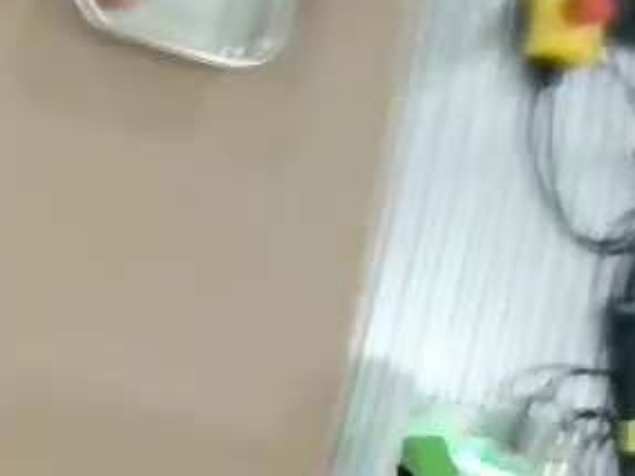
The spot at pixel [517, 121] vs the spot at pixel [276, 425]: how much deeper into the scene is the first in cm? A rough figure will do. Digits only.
26
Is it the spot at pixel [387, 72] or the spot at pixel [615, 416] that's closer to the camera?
spot at pixel [387, 72]
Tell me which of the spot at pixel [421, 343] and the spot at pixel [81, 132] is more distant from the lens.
spot at pixel [421, 343]
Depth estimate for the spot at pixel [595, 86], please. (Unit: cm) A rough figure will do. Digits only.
85
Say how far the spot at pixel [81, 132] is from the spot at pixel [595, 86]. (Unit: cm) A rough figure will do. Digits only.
58
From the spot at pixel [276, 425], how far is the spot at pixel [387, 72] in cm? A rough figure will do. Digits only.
26
